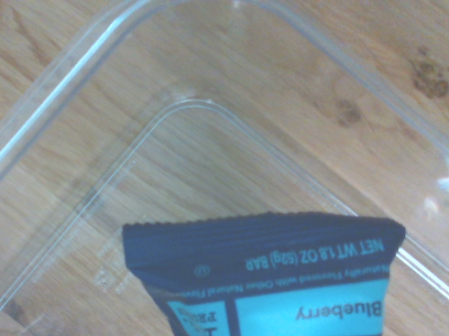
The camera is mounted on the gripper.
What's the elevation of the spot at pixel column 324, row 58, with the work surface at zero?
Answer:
It's 0.0 in up.
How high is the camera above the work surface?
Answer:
It's 9.5 in up.
